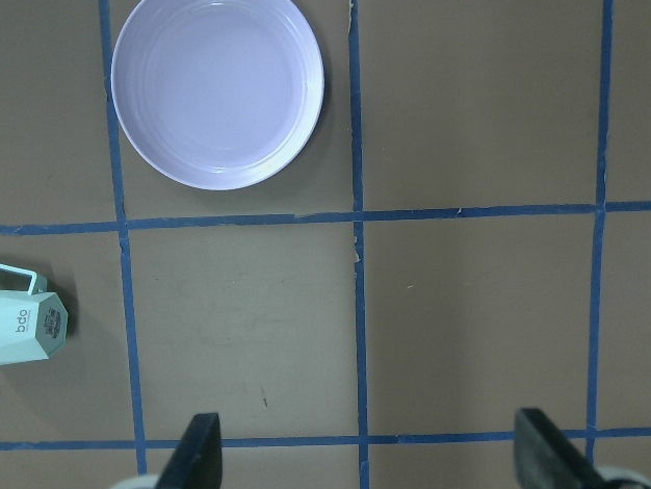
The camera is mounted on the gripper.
Query: quick q: the plate seen at <217, 92> under 9.7 inches from the cam? True or false?
Result: False
Query: Calculate the distance from the spot at <551, 385> to the spot at <190, 324>.
Result: They're about 15.0 inches apart.
